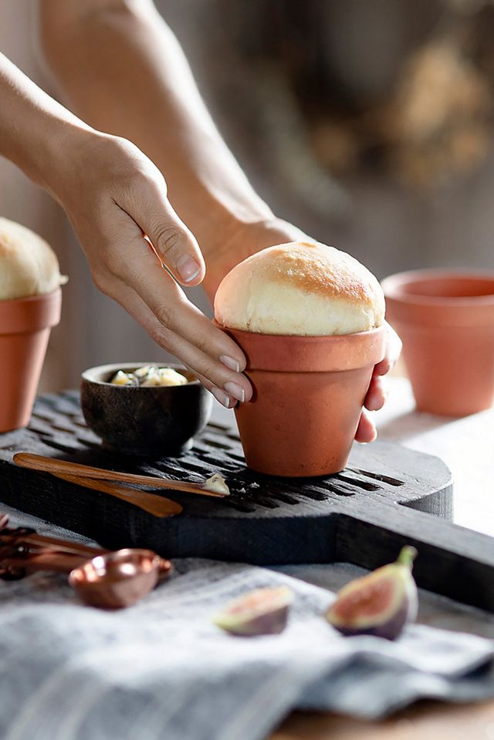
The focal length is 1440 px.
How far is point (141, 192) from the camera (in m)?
0.808
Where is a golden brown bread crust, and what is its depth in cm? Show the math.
Pixel: (299, 292)
Edges: (218, 292), (383, 294)
Span in pixels = √((383 − 218)² + (294 − 292)²) = 165 px
True span ≈ 9.0 cm
Depth = focal length × true span / span in pixels = 1440 × 9.0 / 165 = 78.5 cm
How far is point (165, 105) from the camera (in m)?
1.052
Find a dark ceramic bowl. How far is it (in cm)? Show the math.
Pixel: (143, 412)
Edges: (80, 401), (207, 421)
Span in pixels = √((207 − 80)² + (421 − 401)²) = 129 px
True span ≈ 7.6 cm
Depth = focal length × true span / span in pixels = 1440 × 7.6 / 129 = 84.8 cm
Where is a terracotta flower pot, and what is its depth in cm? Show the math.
Pixel: (304, 399)
Edges: (264, 472), (338, 336)
Span in pixels = √((338 − 264)² + (472 − 336)²) = 155 px
True span ≈ 8.6 cm
Depth = focal length × true span / span in pixels = 1440 × 8.6 / 155 = 79.9 cm
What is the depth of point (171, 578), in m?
0.726
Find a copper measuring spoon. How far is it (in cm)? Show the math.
Pixel: (119, 577)
Edges: (73, 588), (171, 564)
Span in pixels = √((171 − 73)² + (588 − 564)²) = 101 px
True span ≈ 4.8 cm
Depth = focal length × true span / span in pixels = 1440 × 4.8 / 101 = 68.4 cm
